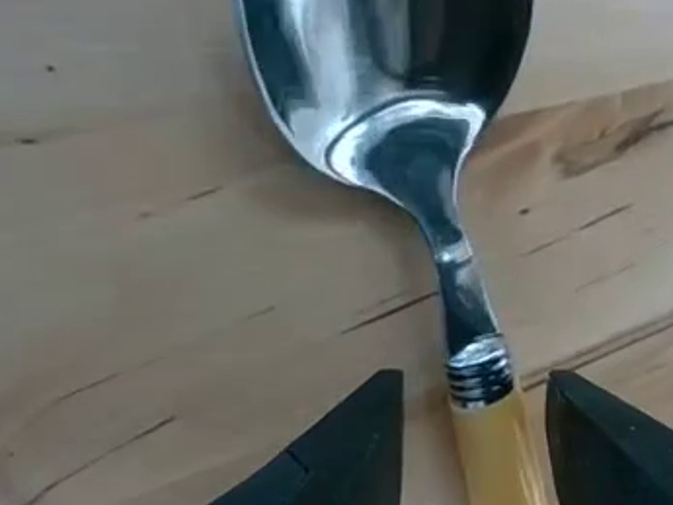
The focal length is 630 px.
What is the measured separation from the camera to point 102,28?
0.083 meters

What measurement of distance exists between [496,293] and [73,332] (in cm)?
6.7

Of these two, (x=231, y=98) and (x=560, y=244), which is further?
(x=560, y=244)

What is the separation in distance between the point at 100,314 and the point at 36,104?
1.11 inches

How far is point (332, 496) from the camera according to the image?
2.47 inches

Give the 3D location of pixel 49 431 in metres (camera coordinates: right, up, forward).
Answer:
(-0.040, -0.026, 0.094)

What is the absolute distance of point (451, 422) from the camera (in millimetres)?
115

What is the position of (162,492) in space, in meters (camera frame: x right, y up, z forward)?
(-0.027, -0.038, 0.101)

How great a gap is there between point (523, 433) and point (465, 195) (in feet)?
0.142

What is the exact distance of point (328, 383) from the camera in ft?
0.344

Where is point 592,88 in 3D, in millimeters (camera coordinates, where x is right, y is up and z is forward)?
(44, 28, 105)

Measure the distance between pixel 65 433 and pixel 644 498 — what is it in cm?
7.8

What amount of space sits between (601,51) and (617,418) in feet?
0.202

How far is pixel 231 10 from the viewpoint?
0.086m

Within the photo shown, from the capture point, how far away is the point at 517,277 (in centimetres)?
11.1

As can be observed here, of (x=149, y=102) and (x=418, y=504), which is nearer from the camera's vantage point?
(x=149, y=102)

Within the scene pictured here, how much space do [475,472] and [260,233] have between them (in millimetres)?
56

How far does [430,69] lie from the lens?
3.53 inches

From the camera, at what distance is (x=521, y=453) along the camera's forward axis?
0.107 metres

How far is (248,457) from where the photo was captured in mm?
104
